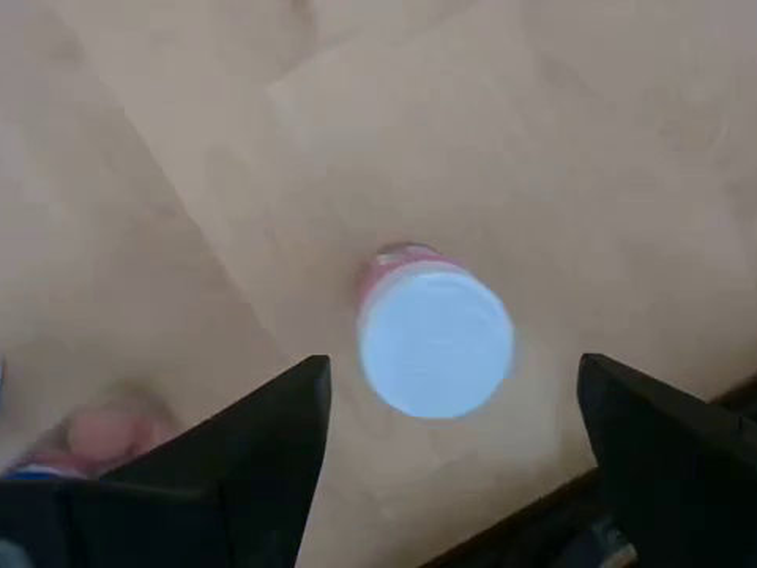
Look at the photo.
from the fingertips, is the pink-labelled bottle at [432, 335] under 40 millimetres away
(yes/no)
Yes.

